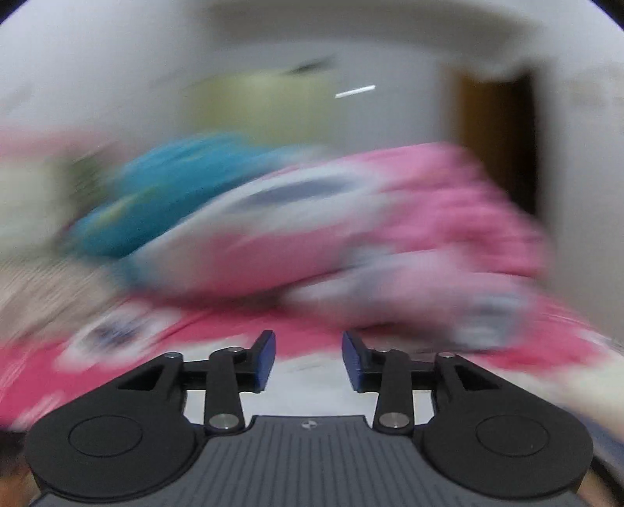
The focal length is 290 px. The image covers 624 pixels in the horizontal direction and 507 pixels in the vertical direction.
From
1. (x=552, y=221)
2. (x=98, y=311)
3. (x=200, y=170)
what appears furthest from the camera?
(x=552, y=221)

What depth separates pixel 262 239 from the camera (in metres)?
0.515

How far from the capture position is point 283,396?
1.116 ft

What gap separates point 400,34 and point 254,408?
2889mm

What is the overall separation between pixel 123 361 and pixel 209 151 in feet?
1.754

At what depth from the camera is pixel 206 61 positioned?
1824mm

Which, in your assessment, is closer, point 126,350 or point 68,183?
point 126,350

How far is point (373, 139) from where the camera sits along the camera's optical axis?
217.2cm

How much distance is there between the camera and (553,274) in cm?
140.9

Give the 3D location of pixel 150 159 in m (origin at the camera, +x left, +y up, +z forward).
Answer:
(0.407, 0.276, 0.624)

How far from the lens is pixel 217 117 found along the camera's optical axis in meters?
1.890

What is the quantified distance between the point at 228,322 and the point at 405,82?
2449mm

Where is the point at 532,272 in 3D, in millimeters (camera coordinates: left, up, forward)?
(-698, -14, 726)

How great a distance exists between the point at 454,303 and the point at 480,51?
2.851m

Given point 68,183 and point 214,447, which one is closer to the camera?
point 214,447

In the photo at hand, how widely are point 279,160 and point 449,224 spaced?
0.473m

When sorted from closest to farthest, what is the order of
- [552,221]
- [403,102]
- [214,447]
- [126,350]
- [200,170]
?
[214,447] → [126,350] → [200,170] → [552,221] → [403,102]

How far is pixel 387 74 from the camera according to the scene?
203.3 centimetres

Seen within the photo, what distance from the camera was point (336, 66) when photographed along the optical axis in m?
2.065

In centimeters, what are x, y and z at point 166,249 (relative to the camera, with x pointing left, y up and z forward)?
(28.4, 3.7, 52.8)

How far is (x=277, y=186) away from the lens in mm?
535

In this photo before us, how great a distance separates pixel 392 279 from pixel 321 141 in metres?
1.743
